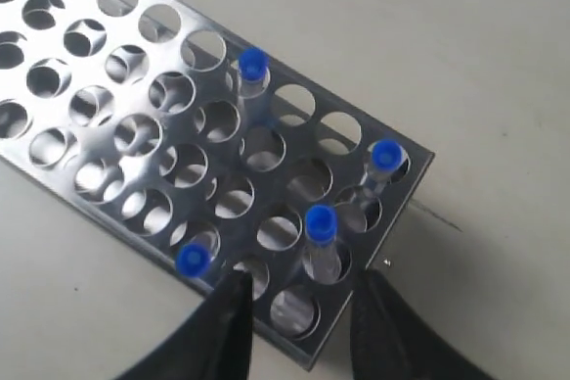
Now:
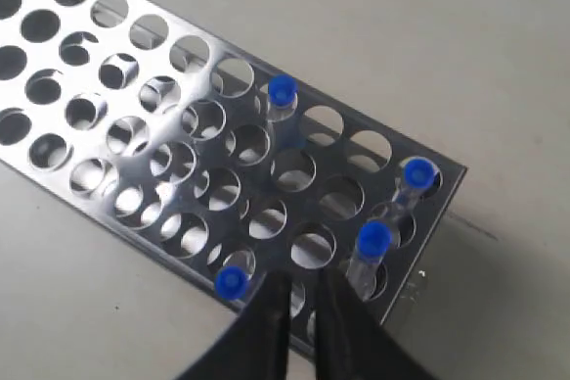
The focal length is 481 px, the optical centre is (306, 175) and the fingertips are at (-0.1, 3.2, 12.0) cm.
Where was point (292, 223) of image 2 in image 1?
[259, 204]
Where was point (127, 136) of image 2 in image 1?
[92, 110]
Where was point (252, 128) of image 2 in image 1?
[223, 107]
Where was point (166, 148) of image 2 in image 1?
[132, 122]
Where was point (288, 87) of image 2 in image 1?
[260, 61]
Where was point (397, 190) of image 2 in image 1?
[365, 174]
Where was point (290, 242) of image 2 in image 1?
[256, 224]
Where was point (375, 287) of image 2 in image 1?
[340, 272]
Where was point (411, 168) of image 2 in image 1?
[379, 151]
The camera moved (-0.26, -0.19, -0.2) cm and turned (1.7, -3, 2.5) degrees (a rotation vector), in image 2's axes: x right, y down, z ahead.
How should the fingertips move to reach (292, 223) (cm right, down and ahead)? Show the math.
Match in image 1: (259, 204)
Lens distortion: small
Without the rotation = (259, 204) rotated by (-1.7, 3, -2.5) degrees = (286, 220)
Parallax in x = 286 − 292 = -6 px, too small to triangulate
Depth by eye ≈ 21.6 cm
Right of the camera = (x − centre x) × depth ÷ focal length = (292 − 306) × 21.6 ÷ 481 = -0.6 cm
Down from the camera = (y − centre y) × depth ÷ focal length = (223 − 175) × 21.6 ÷ 481 = 2.2 cm
From the fingertips = (right, down, depth) − fingertips = (-0.6, 2.2, 21.6) − (-0.1, 3.2, 12.0) = (-0.5, -1.0, 9.6) cm
Would closing now pinch that exact spot? no
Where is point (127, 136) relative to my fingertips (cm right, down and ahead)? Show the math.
Match in image 1: (92, 110)
Lens distortion: small
Without the rotation = (92, 110) rotated by (-1.7, 3, -2.5) degrees = (120, 134)
Parallax in x = 120 − 127 = -7 px, too small to triangulate
Depth by eye ≈ 23.8 cm
Right of the camera = (x − centre x) × depth ÷ focal length = (127 − 306) × 23.8 ÷ 481 = -8.9 cm
Down from the camera = (y − centre y) × depth ÷ focal length = (136 − 175) × 23.8 ÷ 481 = -1.9 cm
From the fingertips = (right, down, depth) − fingertips = (-8.9, -1.9, 23.8) − (-0.1, 3.2, 12.0) = (-8.8, -5.1, 11.8) cm
Would closing now pinch that exact spot? no
